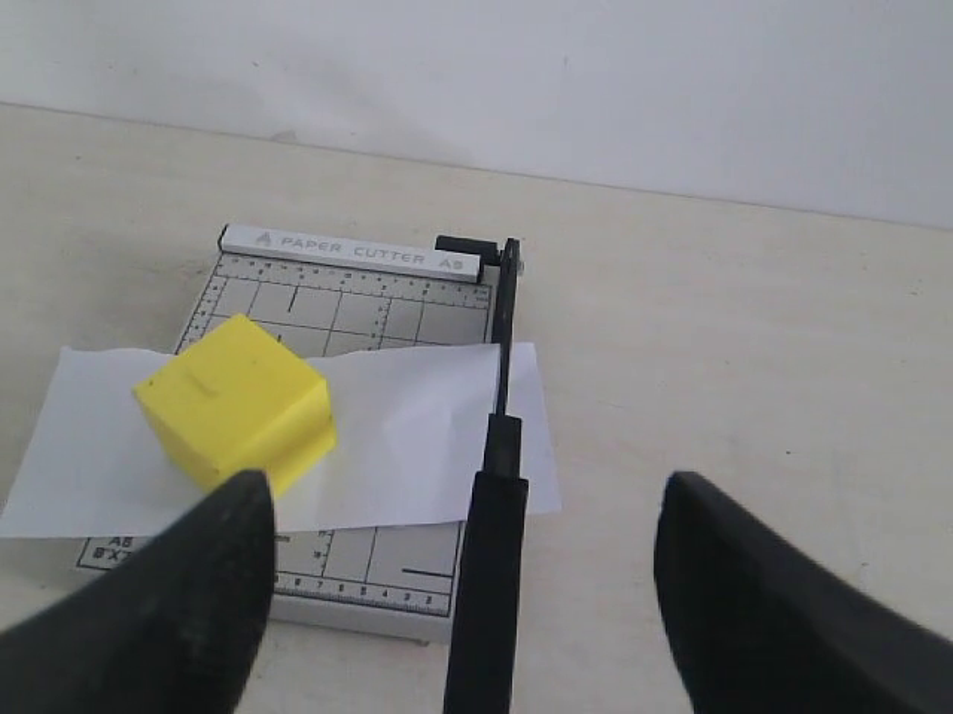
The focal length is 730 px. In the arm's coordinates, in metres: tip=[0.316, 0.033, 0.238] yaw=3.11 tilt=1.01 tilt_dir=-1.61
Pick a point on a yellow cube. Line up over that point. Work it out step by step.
Yellow cube: at (236, 402)
Spot straight below the gripper: (454, 689)
Gap right in the image ≈ -0.097 m
Gap up in the image ≈ 0.126 m
Image right, in the arm's axes = (cos(yaw), sin(yaw)) = (cos(3.11), sin(3.11)) = (-1.000, 0.032)
Image up, in the arm's axes = (-sin(yaw), cos(yaw)) = (-0.032, -1.000)
Move = gap right × image right + gap up × image up = -0.097 × (-1.000, 0.032) + 0.126 × (-0.032, -1.000) = (0.093, -0.129) m
New position = tip + move = (0.316, 0.033) + (0.093, -0.129) = (0.409, -0.096) m
Length of the move = √(0.093² + (-0.129)²) = 0.159 m
Already lined up (within 0.02 m)? 0.159 ≥ 0.02, so no
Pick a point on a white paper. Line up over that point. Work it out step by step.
White paper: at (97, 475)
Spot straight below the gripper: (454, 689)
Gap right in the image ≈ -0.175 m
Gap up in the image ≈ 0.119 m
Image right, in the arm's axes = (cos(yaw), sin(yaw)) = (cos(3.11), sin(3.11)) = (-1.000, 0.032)
Image up, in the arm's axes = (-sin(yaw), cos(yaw)) = (-0.032, -1.000)
Move = gap right × image right + gap up × image up = -0.175 × (-1.000, 0.032) + 0.119 × (-0.032, -1.000) = (0.171, -0.125) m
New position = tip + move = (0.316, 0.033) + (0.171, -0.125) = (0.487, -0.092) m
Length of the move = √(0.171² + (-0.125)²) = 0.212 m
Already lined up (within 0.02 m)? 0.212 ≥ 0.02, so no
